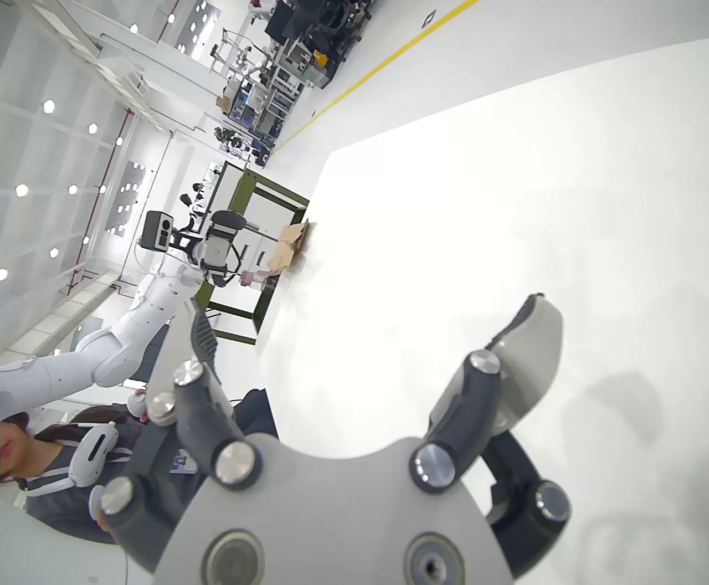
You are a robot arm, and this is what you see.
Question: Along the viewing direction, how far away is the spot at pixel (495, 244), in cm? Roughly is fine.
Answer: around 24 centimetres

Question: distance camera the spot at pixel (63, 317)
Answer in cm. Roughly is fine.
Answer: around 453 centimetres

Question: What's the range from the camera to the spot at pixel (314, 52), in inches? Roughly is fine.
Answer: around 133 inches

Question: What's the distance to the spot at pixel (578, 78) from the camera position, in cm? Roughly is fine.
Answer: around 21 centimetres

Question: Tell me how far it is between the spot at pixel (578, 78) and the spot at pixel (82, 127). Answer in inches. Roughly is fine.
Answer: around 292 inches

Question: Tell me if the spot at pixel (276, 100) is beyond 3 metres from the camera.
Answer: yes

